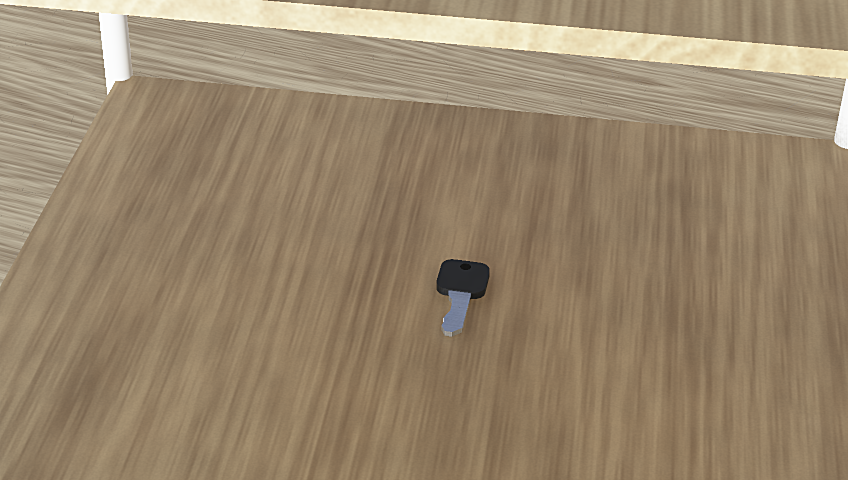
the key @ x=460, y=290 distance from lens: 0.601 m
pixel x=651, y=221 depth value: 0.644 m
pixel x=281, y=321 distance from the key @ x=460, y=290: 0.066 m
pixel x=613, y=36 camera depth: 0.335 m
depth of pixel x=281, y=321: 0.590 m
